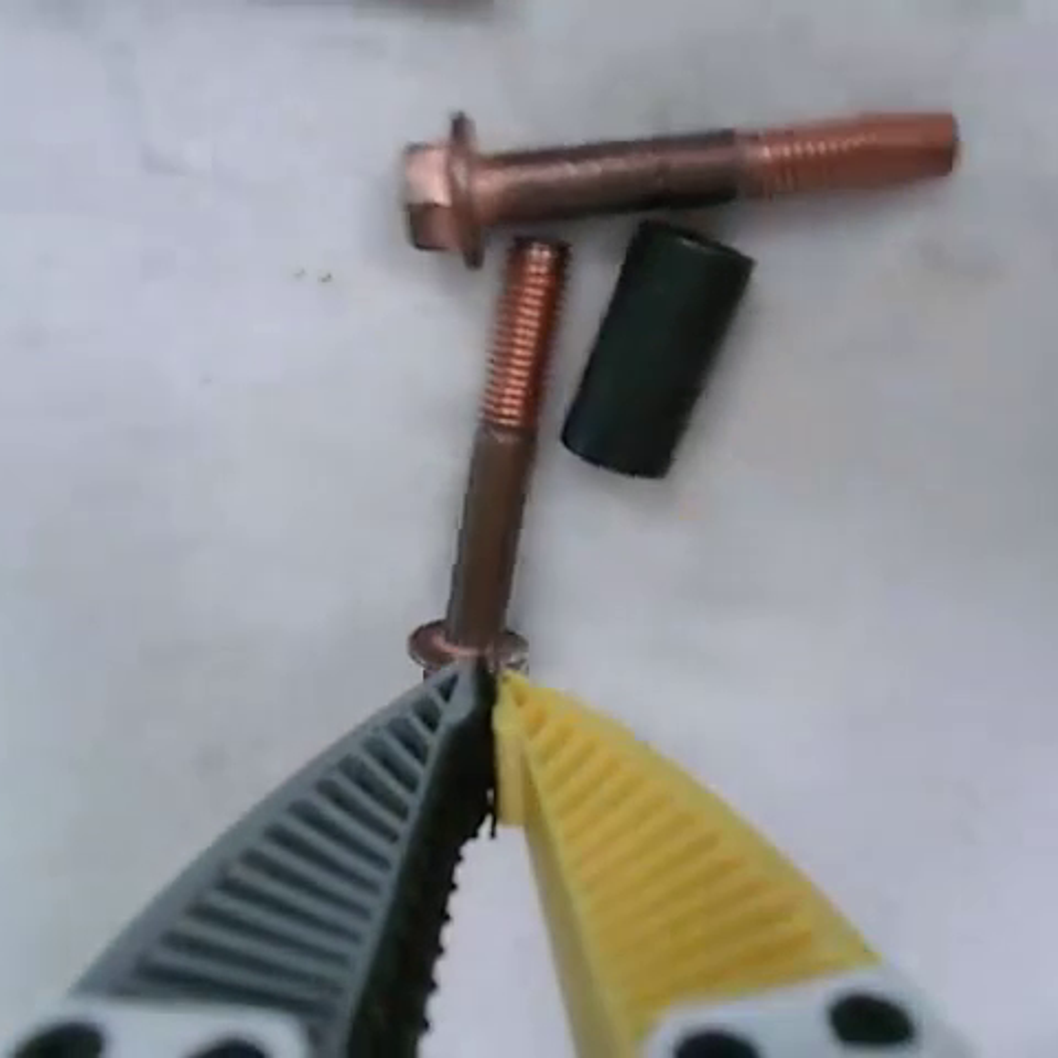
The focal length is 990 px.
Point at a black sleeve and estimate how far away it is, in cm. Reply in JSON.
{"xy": [660, 347], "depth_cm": 16.1}
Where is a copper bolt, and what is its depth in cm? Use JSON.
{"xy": [492, 450], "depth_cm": 17.3}
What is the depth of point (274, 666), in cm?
19.9
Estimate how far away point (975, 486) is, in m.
0.17
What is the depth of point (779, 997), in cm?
8.1
